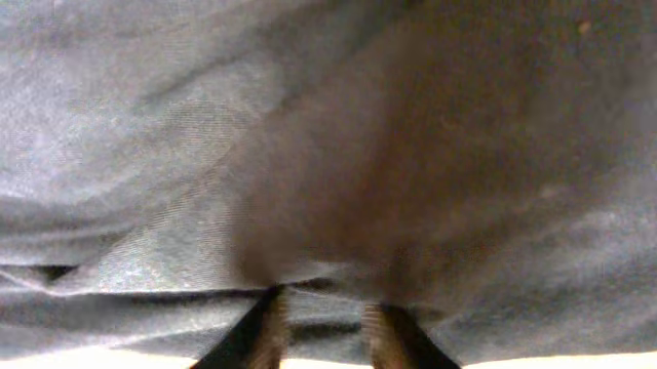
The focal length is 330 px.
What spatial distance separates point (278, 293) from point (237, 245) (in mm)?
17

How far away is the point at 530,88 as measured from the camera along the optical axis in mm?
65

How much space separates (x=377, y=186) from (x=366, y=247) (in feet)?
0.061

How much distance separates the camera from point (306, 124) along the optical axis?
0.076 meters

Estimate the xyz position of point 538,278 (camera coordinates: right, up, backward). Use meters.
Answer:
(0.055, -0.025, -0.086)

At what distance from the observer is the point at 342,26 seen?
0.214ft

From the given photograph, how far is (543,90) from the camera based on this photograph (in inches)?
2.57

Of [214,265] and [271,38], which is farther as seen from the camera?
[214,265]

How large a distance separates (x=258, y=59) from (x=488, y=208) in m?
0.063

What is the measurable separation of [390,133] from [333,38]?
23 millimetres

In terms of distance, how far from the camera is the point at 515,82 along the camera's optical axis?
0.213 ft

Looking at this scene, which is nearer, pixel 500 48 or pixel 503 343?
pixel 500 48

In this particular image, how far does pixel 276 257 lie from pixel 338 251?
0.017 m

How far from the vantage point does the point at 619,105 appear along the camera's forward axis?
6.4cm

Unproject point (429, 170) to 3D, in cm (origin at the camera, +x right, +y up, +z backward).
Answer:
(2.4, 0.3, -7.6)

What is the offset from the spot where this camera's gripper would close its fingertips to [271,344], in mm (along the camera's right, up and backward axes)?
(-12, -2, 20)

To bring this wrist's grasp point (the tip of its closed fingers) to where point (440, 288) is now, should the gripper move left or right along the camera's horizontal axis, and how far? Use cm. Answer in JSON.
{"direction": "right", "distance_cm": 3.2}

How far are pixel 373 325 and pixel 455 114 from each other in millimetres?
54

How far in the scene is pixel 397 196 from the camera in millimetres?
81

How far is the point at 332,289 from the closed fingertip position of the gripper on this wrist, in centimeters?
0.5

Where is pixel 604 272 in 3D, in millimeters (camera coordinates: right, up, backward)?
(70, -22, -83)

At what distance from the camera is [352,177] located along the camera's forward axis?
0.081m

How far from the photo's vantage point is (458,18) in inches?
2.38

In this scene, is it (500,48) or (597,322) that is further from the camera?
(597,322)
